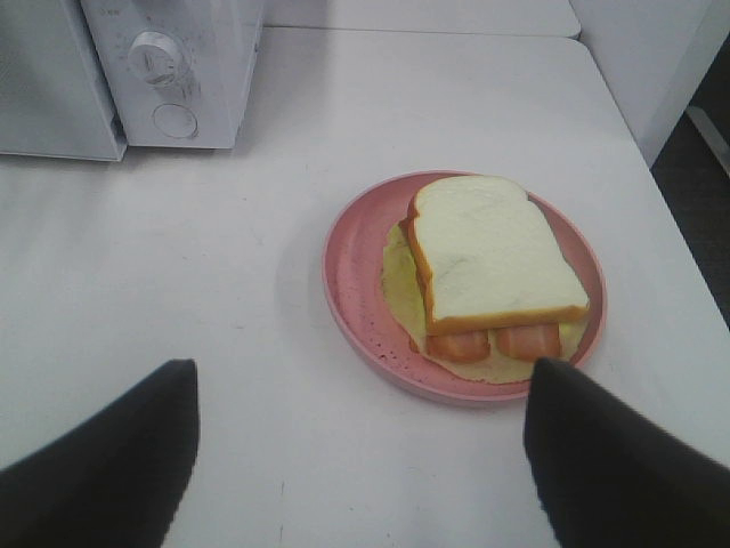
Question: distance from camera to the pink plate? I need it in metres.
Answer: Approximately 0.455 meters.

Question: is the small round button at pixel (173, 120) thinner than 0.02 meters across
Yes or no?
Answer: No.

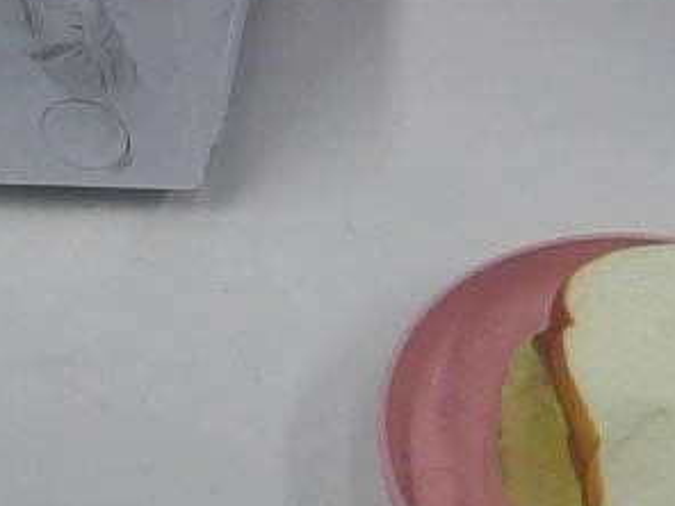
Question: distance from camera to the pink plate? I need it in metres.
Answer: Approximately 0.455 meters.

